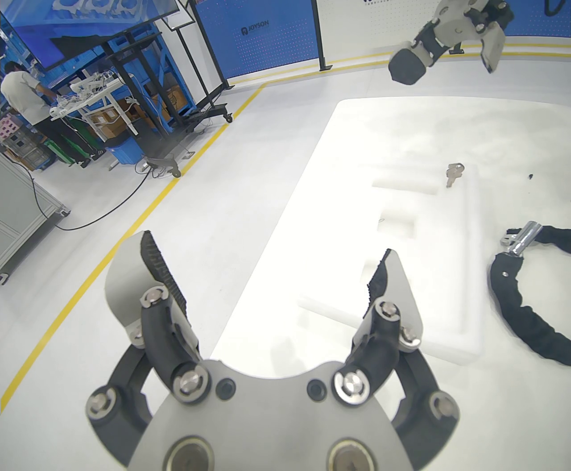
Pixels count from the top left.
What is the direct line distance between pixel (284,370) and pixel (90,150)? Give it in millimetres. Just about 4412 millimetres.
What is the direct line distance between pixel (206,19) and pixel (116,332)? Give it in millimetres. Just about 3760 millimetres.
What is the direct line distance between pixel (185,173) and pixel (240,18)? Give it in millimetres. Just about 2278 millimetres.
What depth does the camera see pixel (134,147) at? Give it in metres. Somewhere near 2.462 metres.
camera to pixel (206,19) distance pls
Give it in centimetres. Maybe 264.6 centimetres.
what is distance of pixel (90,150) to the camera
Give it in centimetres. About 319.9 centimetres from the camera.
